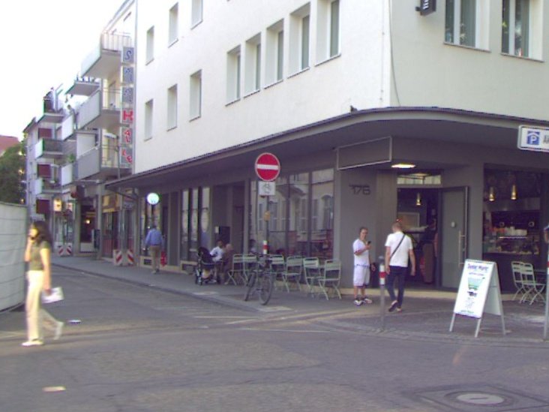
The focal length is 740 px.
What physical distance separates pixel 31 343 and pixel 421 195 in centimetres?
1776

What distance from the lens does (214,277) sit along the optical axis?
22.5 meters

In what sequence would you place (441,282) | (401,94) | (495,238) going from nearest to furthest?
(401,94) < (441,282) < (495,238)

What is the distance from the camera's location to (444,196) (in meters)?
17.1

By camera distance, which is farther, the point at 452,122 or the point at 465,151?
the point at 465,151

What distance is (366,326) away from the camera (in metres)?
11.8

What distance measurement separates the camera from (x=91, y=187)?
45903 millimetres

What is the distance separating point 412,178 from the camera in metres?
17.6

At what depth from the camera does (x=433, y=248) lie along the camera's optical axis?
17052 mm

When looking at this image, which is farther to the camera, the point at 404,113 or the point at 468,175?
the point at 468,175

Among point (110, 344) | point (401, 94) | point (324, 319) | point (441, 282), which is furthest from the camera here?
point (441, 282)

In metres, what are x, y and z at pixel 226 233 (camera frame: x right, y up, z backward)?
(-1.62, -0.91, -25.87)

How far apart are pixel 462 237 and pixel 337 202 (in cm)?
308

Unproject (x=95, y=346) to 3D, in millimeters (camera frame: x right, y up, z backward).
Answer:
(-2283, -1744, -9721)

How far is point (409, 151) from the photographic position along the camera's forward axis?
15794mm

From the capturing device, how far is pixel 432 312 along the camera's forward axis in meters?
13.3

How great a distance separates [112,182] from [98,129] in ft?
17.4

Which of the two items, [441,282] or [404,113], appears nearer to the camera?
[404,113]

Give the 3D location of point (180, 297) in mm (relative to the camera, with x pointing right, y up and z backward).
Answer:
(-2089, -2000, -16899)

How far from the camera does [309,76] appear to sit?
18.8 m

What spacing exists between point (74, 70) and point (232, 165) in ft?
92.3

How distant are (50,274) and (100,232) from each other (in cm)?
3443

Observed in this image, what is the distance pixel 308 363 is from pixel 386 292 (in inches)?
248
